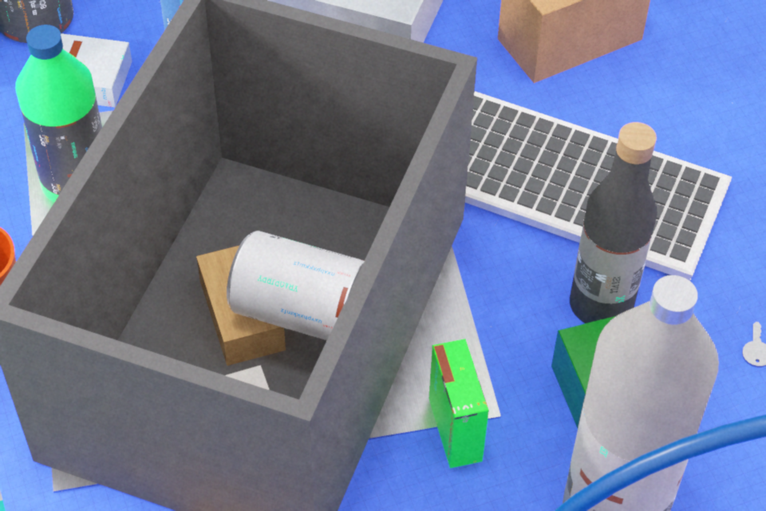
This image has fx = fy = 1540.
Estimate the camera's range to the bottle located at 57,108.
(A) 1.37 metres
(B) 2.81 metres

A

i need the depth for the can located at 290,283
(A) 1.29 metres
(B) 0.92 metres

A

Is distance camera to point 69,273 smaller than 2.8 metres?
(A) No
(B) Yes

B

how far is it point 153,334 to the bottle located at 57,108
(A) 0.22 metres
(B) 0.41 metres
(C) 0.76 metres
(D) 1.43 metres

A

